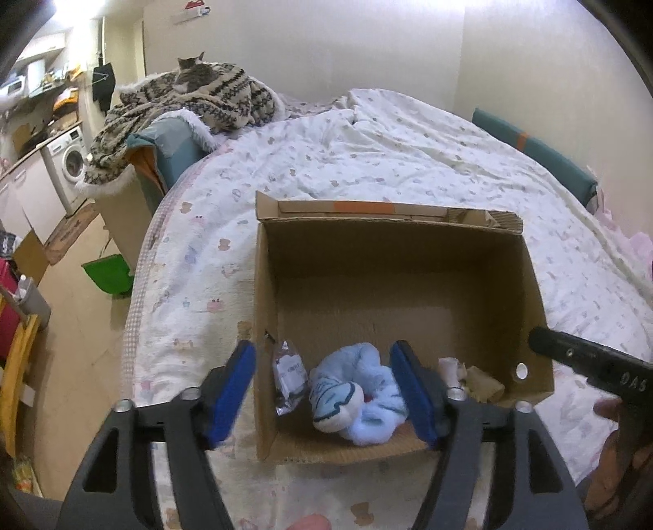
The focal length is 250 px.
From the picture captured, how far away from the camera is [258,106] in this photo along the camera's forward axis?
767mm

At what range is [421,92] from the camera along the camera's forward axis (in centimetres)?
130.3

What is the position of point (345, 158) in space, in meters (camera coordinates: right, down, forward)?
(0.069, -0.370, 0.717)

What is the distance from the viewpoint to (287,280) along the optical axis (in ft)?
0.937

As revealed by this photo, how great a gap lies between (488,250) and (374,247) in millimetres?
146

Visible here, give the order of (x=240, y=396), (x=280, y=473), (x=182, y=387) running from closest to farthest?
(x=240, y=396), (x=280, y=473), (x=182, y=387)

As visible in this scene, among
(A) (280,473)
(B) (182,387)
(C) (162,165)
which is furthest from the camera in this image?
(C) (162,165)

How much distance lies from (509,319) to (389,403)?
0.191 m

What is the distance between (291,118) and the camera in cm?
88.4

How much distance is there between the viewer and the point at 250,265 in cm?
34.7

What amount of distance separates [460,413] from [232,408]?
0.257 ft

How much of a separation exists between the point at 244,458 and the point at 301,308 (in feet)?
0.562

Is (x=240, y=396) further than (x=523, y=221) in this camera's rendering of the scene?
No

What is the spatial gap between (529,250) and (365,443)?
20.66 inches

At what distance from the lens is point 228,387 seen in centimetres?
7.9

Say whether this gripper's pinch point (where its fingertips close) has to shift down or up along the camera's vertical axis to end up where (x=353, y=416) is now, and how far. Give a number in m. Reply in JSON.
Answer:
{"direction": "down", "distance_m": 0.061}

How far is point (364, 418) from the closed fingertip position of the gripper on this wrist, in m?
0.087

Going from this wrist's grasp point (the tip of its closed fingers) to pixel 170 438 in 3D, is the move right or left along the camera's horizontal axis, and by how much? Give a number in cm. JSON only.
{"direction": "left", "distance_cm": 4.2}

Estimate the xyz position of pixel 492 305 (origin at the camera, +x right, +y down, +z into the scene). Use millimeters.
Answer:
(221, 37, 273)

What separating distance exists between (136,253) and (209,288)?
0.689m

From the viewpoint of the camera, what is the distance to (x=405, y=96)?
1033 millimetres

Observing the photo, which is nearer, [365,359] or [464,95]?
[365,359]

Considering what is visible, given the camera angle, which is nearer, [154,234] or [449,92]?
[154,234]

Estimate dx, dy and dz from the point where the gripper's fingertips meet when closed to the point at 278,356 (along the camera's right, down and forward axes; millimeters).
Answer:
(-42, 41, 100)

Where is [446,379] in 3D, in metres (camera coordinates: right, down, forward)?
(0.124, 0.103, 0.217)

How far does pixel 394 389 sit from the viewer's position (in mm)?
186

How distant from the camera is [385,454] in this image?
13.7cm
